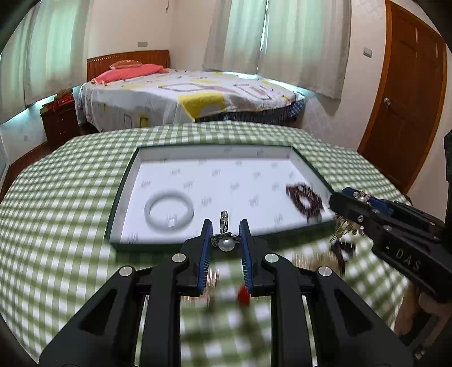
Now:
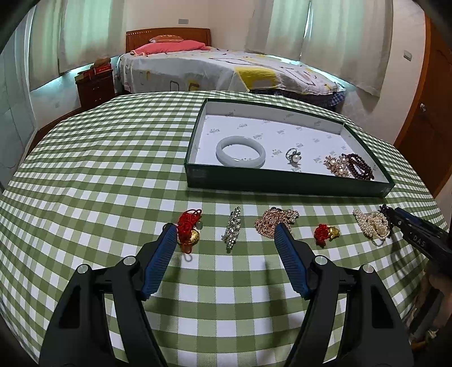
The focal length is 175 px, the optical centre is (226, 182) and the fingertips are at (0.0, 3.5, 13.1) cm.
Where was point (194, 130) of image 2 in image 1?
[120, 191]
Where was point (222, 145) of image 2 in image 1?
[150, 203]
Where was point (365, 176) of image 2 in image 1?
[313, 209]
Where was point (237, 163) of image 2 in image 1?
[162, 225]
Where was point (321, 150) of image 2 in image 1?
[262, 186]
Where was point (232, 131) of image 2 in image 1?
[164, 182]
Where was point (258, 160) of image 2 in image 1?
[184, 217]
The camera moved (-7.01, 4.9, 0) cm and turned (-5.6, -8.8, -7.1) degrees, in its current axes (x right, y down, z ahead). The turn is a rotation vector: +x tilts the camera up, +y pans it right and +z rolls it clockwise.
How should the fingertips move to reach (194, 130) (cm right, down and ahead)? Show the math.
In image 1: (120, 191)
Lens distortion: too large to triangulate
Estimated depth ~ 22.0 cm
Right of the camera ~ -4.1 cm
Down from the camera ~ -6.8 cm
Offset = (right, down, depth) - fingertips = (-4.1, -6.8, 22.0) - (0.0, 3.5, 13.1) = (-4.1, -10.3, 8.9) cm
Between the fingers? no
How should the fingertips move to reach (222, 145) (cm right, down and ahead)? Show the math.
In image 1: (150, 203)
Lens distortion: too large to triangulate
Estimated depth ~ 24.7 cm
Right of the camera = (x - centre x) * depth / focal length = (222 - 226) * 24.7 / 175 = -0.6 cm
Down from the camera = (y - centre y) * depth / focal length = (145 - 182) * 24.7 / 175 = -5.2 cm
Offset = (right, down, depth) - fingertips = (-0.6, -5.2, 24.7) - (0.0, 3.5, 13.1) = (-0.6, -8.7, 11.6) cm
Between the fingers? no
